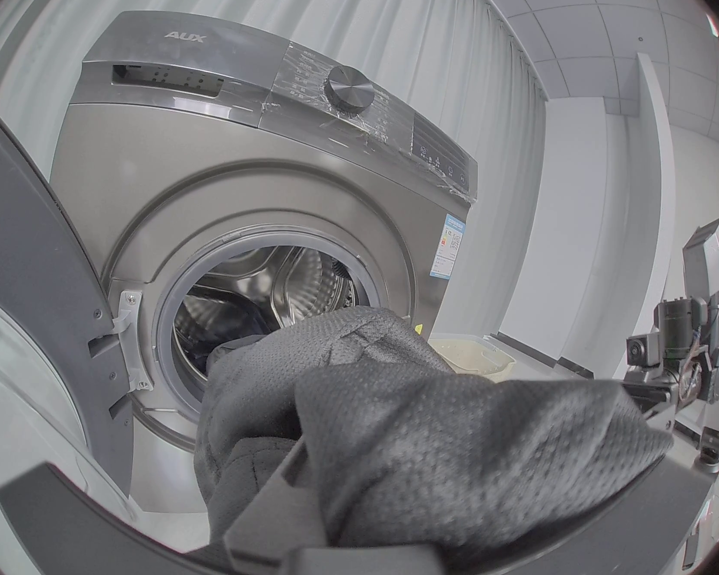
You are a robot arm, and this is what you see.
Would you say pixel (499, 166) is behind pixel (532, 150), depth-wise, from the camera's view? (Y/N) Answer: N
What's nearer the camera in this picture, pixel (162, 377) or pixel (413, 117)? Answer: Pixel (162, 377).
What distance is pixel (502, 335) from the camera at, in centimetres? Answer: Approximately 220.6 centimeters.
What's the distance from my viewpoint to pixel (456, 133), in centimetres? Answer: I'd say 104.0 centimeters.
